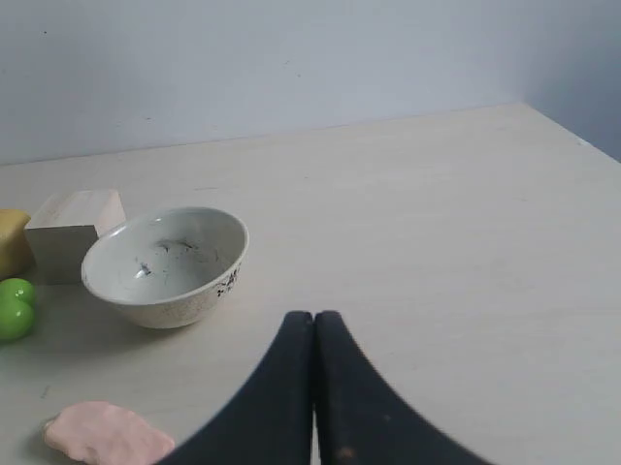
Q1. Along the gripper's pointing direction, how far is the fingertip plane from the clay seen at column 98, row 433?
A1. 12.6 centimeters.

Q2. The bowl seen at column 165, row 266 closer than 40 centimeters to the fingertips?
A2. Yes.

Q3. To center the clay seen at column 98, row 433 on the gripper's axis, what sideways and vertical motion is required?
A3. 12.6 centimeters to the left; 15.1 centimeters down.

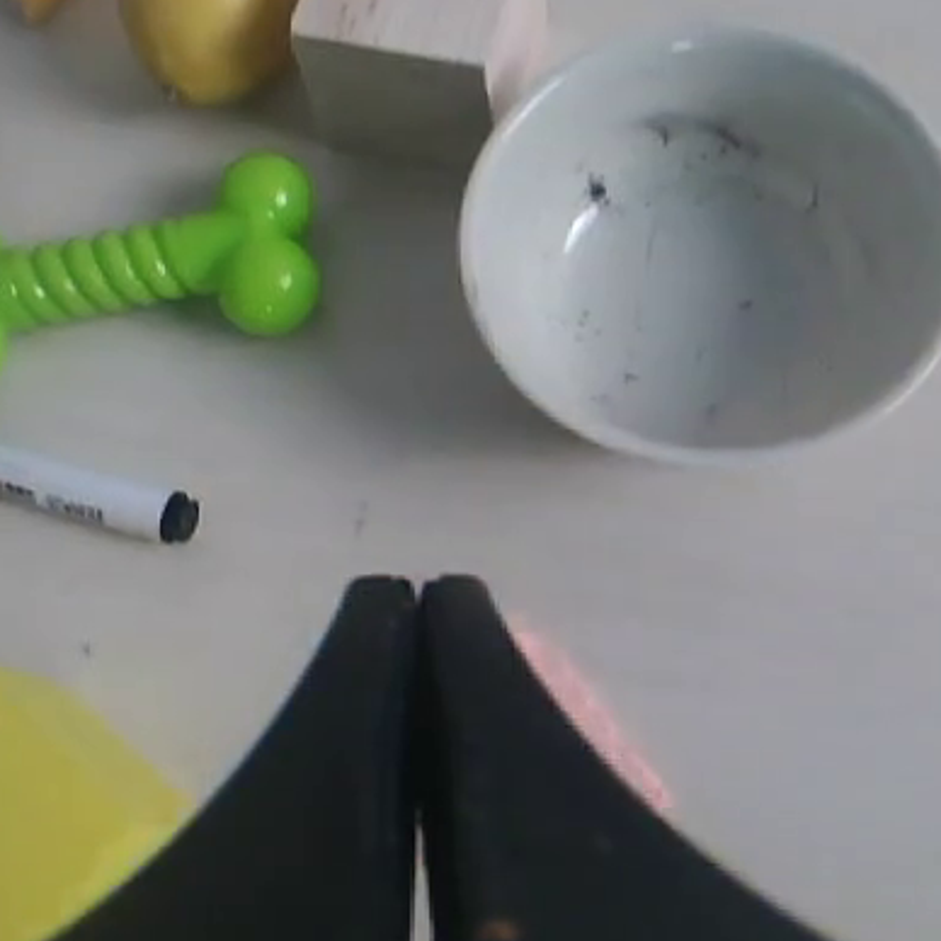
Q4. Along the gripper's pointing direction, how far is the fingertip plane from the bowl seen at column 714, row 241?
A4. 24.5 centimeters.

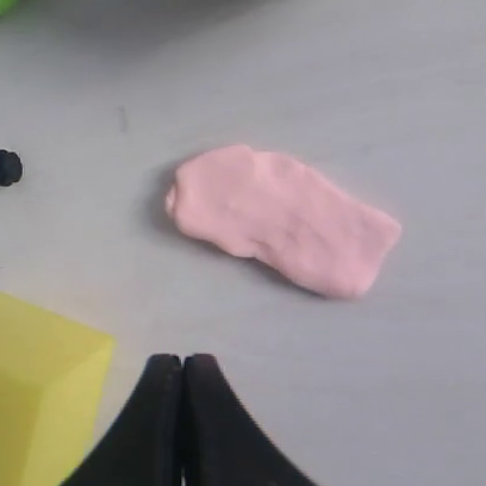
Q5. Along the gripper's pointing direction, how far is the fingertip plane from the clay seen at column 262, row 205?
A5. 10.3 centimeters.

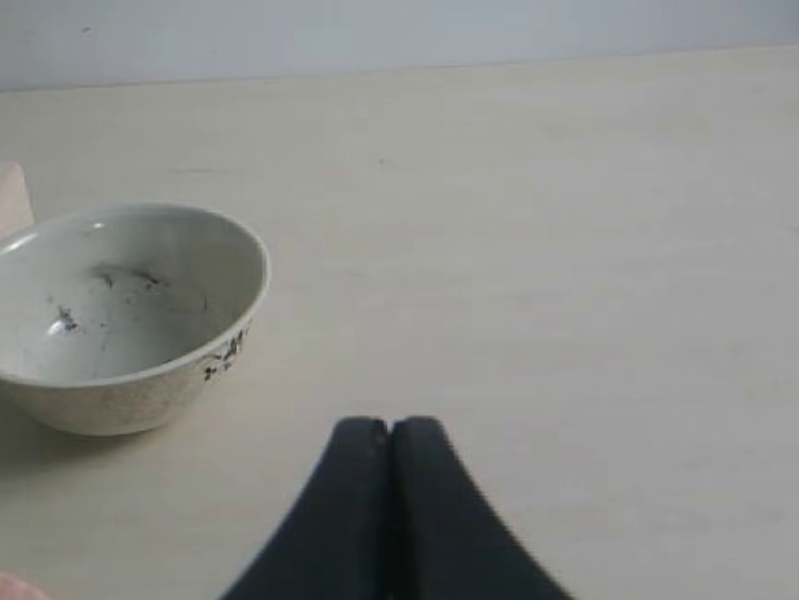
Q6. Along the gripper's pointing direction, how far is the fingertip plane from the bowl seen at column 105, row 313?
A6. 28.2 centimeters.

